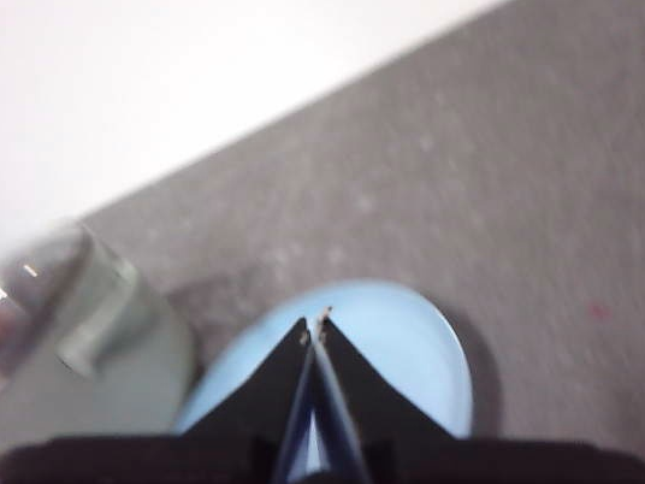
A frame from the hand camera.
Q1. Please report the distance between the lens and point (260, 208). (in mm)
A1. 615 mm

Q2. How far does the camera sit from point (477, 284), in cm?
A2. 35.1 cm

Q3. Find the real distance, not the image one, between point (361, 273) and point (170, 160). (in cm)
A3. 59.5 cm

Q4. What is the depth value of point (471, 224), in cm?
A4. 39.8 cm

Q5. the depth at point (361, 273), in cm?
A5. 42.5 cm

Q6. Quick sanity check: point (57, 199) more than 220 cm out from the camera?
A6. nope

